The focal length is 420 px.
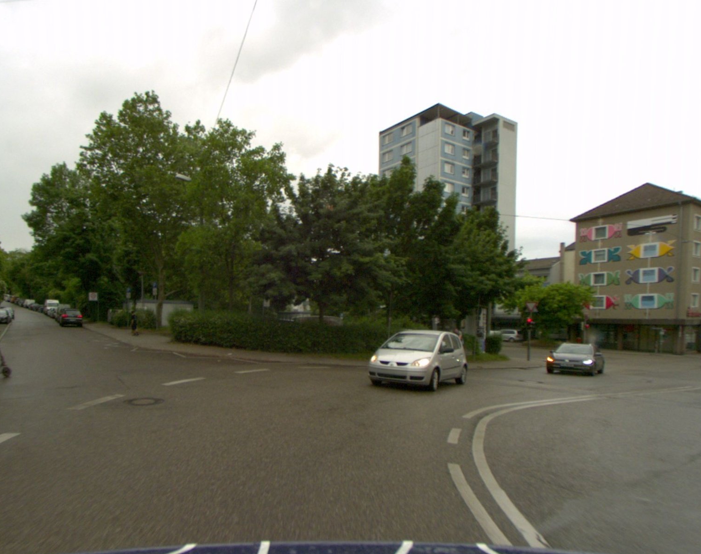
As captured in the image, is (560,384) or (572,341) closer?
(560,384)

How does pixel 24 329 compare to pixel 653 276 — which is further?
pixel 653 276

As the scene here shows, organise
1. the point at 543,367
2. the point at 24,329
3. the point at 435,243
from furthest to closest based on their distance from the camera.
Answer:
the point at 24,329 > the point at 543,367 > the point at 435,243

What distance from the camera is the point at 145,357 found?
15.2 m

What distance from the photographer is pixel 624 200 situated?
190 feet

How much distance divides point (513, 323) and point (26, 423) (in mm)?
64383

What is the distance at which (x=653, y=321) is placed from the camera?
53.5 meters

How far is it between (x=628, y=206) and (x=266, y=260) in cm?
5045

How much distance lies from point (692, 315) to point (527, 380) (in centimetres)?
4528

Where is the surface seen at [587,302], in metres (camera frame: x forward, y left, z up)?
(58.28, -27.92, -3.62)

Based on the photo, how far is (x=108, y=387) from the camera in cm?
895

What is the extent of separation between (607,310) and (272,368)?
53.4 metres

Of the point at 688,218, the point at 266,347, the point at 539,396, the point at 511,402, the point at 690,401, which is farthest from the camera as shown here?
the point at 688,218

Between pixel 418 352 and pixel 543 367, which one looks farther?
pixel 543 367

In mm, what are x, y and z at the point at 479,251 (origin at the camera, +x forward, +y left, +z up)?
(25928, -6842, 1301)

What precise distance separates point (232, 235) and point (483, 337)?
61.1ft

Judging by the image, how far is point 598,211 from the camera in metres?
58.3

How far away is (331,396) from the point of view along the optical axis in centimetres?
985

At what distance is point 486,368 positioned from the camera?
72.5ft

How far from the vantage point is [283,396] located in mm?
9286

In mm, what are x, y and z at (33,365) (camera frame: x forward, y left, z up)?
(11905, 10404, -2811)

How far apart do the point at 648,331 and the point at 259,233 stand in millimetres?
54816

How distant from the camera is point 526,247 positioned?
92.7 feet
